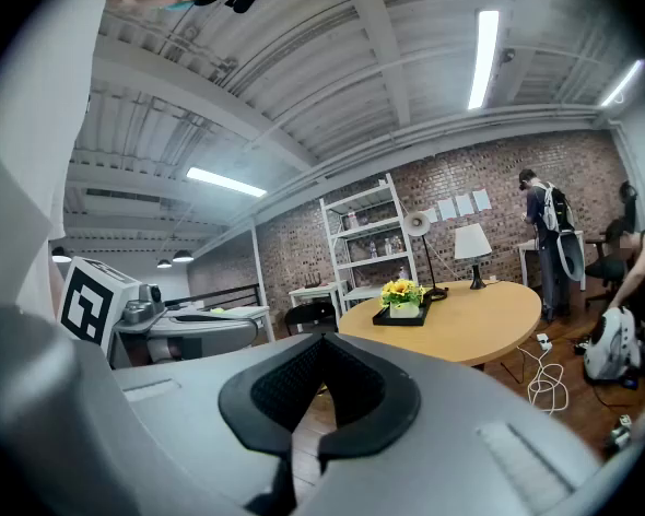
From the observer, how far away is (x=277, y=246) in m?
3.461

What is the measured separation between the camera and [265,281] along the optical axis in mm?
3675

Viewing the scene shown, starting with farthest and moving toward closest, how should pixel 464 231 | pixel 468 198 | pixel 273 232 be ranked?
pixel 273 232 → pixel 468 198 → pixel 464 231

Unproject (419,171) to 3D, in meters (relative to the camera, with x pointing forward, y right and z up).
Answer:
(2.095, 1.458, 1.304)

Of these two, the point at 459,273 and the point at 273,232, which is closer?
the point at 459,273

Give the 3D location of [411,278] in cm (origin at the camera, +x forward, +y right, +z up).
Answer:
(216.4, 125.9, -29.2)

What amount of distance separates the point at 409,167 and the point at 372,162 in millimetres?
612

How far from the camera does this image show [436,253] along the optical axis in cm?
206.7

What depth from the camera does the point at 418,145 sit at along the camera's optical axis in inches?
80.59

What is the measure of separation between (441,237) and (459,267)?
0.495 m

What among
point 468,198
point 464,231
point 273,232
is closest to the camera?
point 464,231

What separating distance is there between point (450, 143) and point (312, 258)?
3028 mm

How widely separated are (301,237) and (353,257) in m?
1.121

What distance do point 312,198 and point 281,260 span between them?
142.3 cm

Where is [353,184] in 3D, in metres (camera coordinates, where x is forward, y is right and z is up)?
(2.619, 0.527, 1.249)

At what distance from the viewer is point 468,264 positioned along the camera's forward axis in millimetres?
1846

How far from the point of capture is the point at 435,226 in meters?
2.055

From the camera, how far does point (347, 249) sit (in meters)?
2.661

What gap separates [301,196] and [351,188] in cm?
103.2

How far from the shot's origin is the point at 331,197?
9.256ft

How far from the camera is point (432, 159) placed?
1.975 m
